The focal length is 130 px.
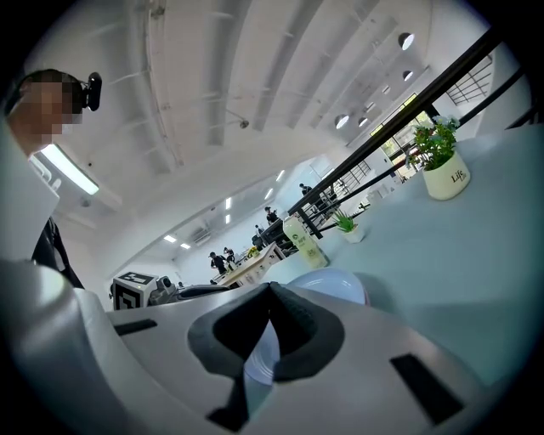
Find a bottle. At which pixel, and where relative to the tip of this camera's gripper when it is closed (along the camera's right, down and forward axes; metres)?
(304, 240), offset (0.106, 0.008, 0.267)

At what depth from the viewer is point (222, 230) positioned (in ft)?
17.470

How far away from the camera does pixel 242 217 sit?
5742mm

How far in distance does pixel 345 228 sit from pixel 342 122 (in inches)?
173.89

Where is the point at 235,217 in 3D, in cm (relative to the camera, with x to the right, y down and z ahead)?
(-162.7, -11.4, 560.4)

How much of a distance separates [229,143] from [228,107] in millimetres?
1045

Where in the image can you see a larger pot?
(446,177)

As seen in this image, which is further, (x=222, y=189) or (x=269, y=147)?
(x=269, y=147)

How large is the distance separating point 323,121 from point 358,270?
20.382 ft

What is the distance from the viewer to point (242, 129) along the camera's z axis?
3.112 metres

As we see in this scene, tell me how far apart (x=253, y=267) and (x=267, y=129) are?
4.261m

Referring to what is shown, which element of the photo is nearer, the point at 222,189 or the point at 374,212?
the point at 374,212

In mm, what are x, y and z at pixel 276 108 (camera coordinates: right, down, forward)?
(157, -3377, 3131)

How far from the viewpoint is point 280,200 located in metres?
6.150

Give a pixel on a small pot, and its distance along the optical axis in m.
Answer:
(353, 234), 0.346 m

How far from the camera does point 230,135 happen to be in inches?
117.17

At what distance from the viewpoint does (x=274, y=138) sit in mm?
3835

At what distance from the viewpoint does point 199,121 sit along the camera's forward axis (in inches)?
80.51

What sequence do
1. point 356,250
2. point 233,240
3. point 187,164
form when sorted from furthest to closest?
point 233,240, point 187,164, point 356,250

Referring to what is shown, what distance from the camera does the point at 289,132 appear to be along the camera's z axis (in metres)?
4.196
